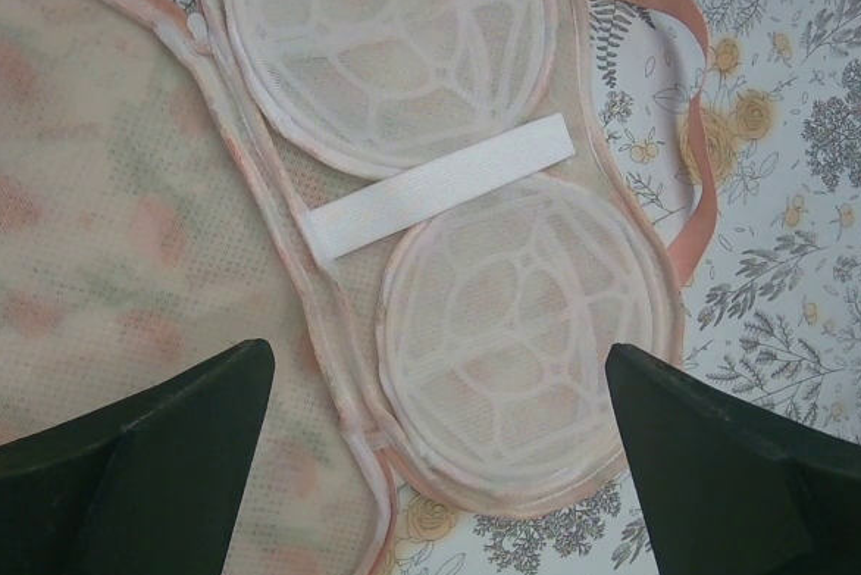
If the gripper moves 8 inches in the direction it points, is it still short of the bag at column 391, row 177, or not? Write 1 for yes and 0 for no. 0
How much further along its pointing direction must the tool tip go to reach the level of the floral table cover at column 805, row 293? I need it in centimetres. 14.5 centimetres.
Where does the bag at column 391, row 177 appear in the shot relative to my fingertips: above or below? Above.
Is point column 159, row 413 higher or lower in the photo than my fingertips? Lower.
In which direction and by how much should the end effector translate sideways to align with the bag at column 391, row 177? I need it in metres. 0.022 metres to the left.
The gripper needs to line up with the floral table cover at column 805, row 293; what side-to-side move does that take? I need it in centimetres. 22.7 centimetres to the right.
